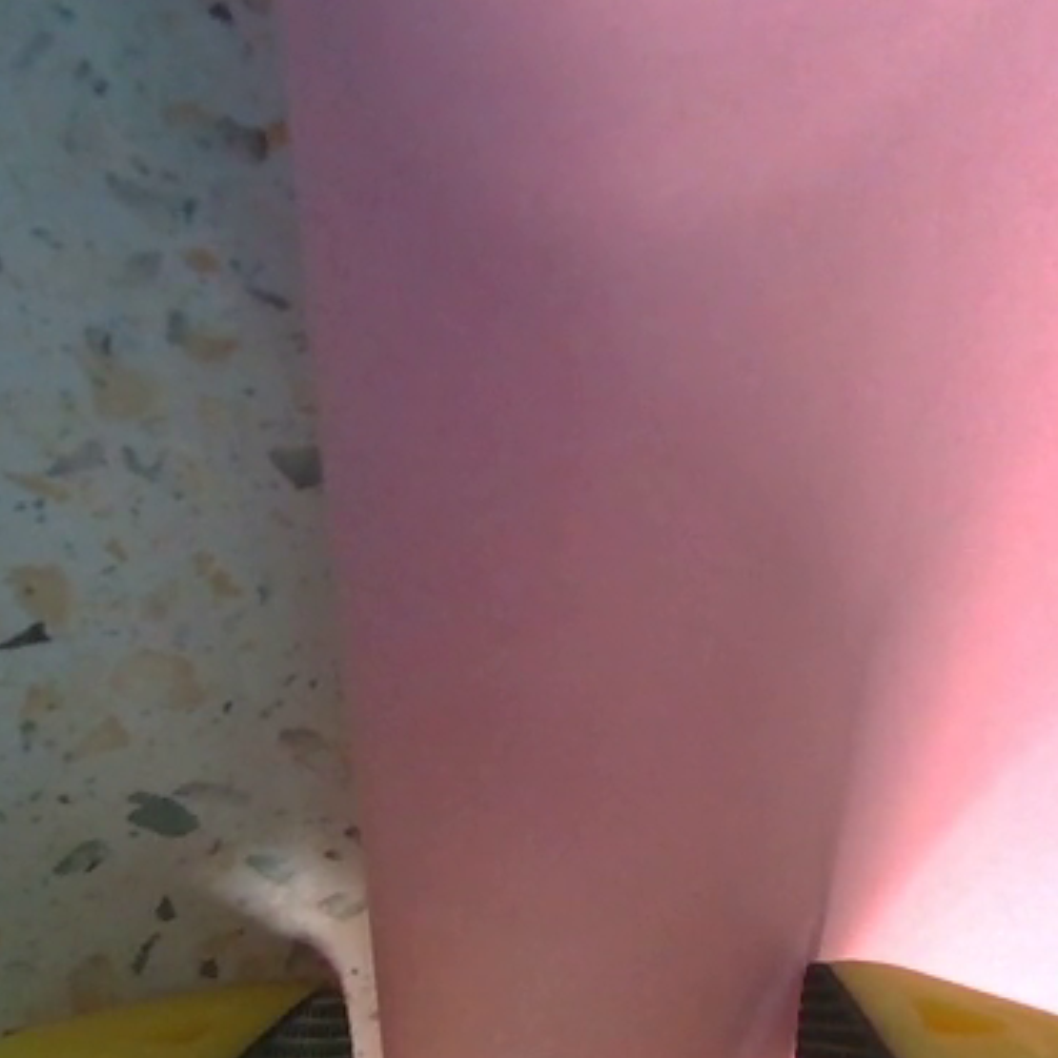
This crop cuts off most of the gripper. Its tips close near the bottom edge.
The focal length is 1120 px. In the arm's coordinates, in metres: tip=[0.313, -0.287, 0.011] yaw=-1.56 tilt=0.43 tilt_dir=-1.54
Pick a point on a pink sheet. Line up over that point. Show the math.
Pink sheet: pixel (799, 275)
Spot straight below the gripper: (552, 1006)
Offset right in the picture: about 0.019 m
Offset up in the picture: about 0.058 m
Picture right, in the arm's axes = (cos(yaw), sin(yaw)) = (cos(-1.56), sin(-1.56)) = (0.011, -1.000)
Picture up, in the arm's axes = (-sin(yaw), cos(yaw)) = (1.000, 0.011)
Move = offset right * picture right + offset up * picture up = 0.019 * (0.011, -1.000) + 0.058 * (1.000, 0.011) = (0.058, -0.018) m
Goal = tip + move = (0.313, -0.287) + (0.058, -0.018) = (0.371, -0.305) m
Length of the move = sqrt(0.058^2 + (-0.018)^2) = 0.061 m
Already lined up (within 0.02 m)? 0.061 >= 0.02, so no
